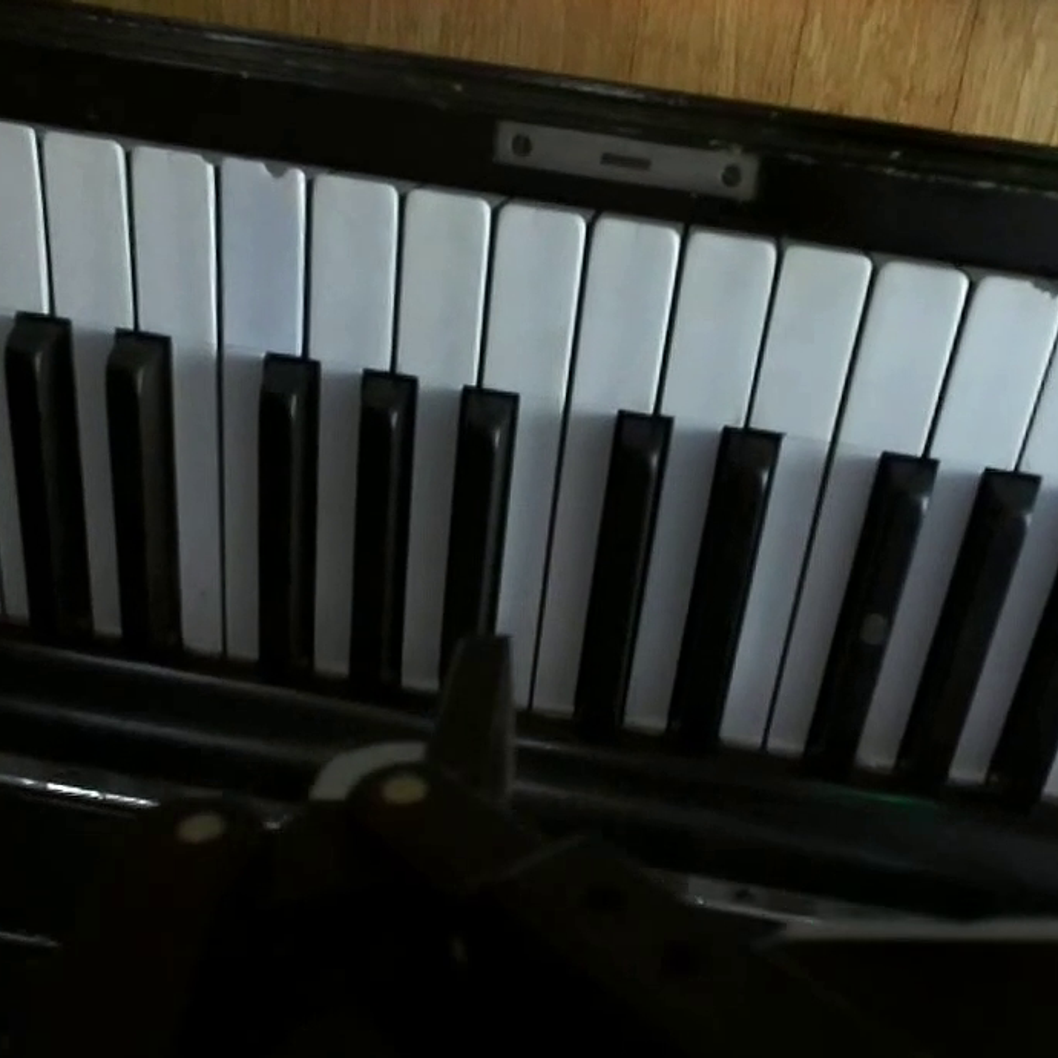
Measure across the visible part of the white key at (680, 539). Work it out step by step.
Real span ≈ 14.5 cm
Edge pixels: (647, 729), (734, 235)
Span in pixels = √((734 − 647)² + (729 − 235)²) = 502 px
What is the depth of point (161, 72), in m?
0.294
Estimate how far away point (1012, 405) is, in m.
0.285
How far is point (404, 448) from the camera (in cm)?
30.2
